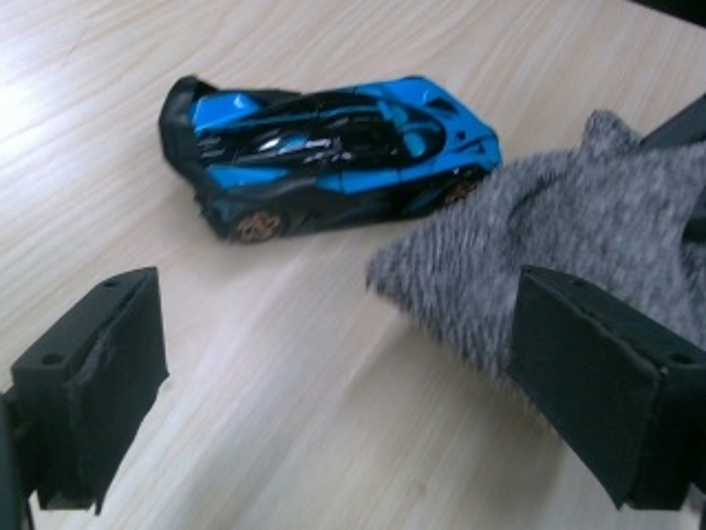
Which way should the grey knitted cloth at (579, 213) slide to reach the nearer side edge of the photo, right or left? right
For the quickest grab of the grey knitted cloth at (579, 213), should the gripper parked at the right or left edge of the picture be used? right
